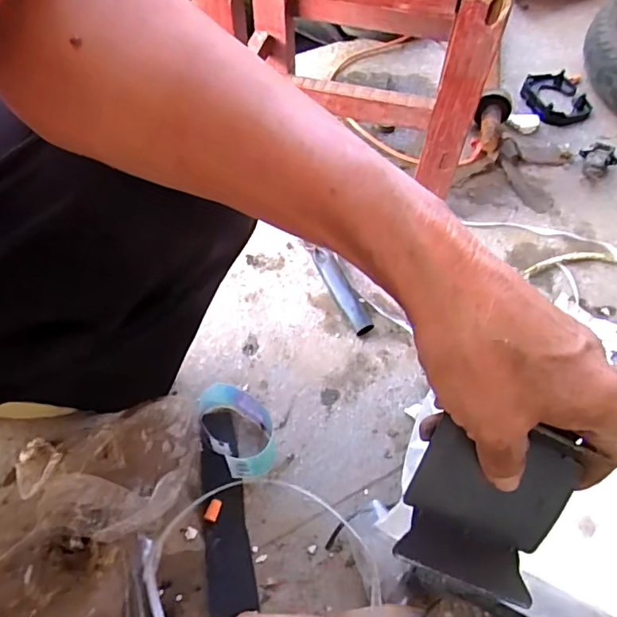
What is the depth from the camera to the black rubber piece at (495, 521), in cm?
25.1
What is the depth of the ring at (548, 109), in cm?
75.2
